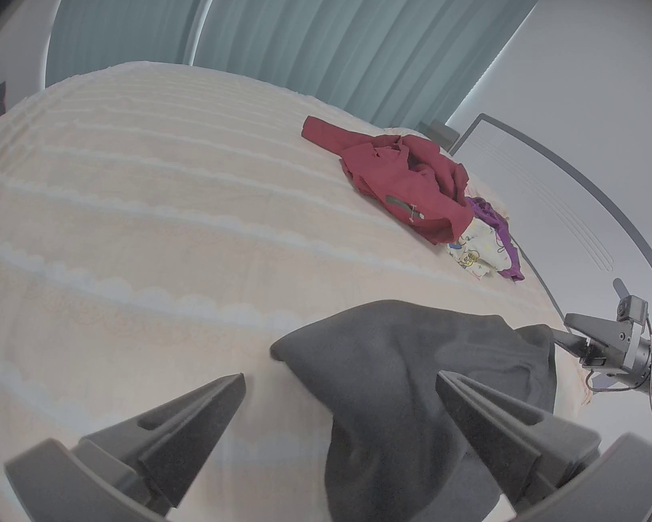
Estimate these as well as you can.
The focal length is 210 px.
Input: Camera distance of the spot at <440, 102>?
Output: 47.8 inches.
Input: Range to the spot at <220, 152>?
Output: 9.4 inches.
Input: Need depth of the spot at <225, 140> from the camera.
Output: 10.4 inches.
Input: Give me the direct distance from the spot at <196, 254> to the spot at <225, 140>.
Output: 8.5 inches.
Input: Find how much deeper the spot at <369, 280> is than the spot at <197, 280> in this image.
Output: 2.6 inches.
Input: Along the viewing direction, how far away is the spot at <196, 254>?
Output: 5.4 inches.
Input: how far away is the spot at <310, 258> from the camera in this shot
Output: 7.0 inches.
